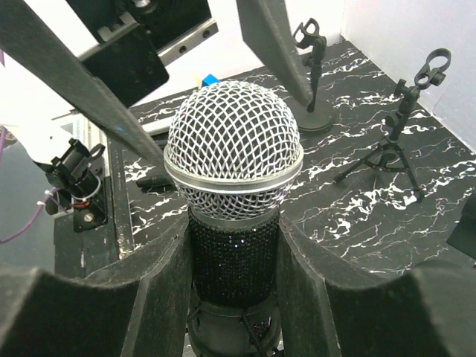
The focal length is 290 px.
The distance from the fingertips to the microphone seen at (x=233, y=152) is 6.1 centimetres.
